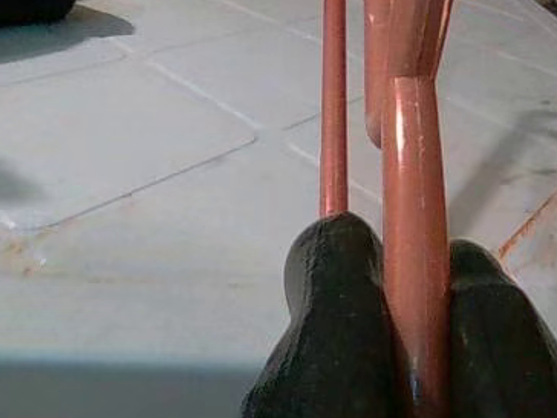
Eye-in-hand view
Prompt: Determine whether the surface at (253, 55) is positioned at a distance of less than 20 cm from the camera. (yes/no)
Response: No.

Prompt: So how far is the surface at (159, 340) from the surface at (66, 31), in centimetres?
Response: Going straight from the surface at (159, 340) to the surface at (66, 31) covers 26.3 cm.

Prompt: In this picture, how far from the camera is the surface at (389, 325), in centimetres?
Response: The surface at (389, 325) lies at roughly 7.0 cm from the camera.

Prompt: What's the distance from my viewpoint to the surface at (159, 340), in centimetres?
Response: Seen from the camera, the surface at (159, 340) lies at a depth of 14.4 cm.

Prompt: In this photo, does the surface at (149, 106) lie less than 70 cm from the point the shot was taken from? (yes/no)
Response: Yes.

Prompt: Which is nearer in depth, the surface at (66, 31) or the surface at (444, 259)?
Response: Out of the surface at (66, 31) and the surface at (444, 259), closest to the camera is the surface at (444, 259).

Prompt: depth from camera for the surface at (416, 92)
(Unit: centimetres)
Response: In this image, the depth of the surface at (416, 92) is roughly 9.3 cm.

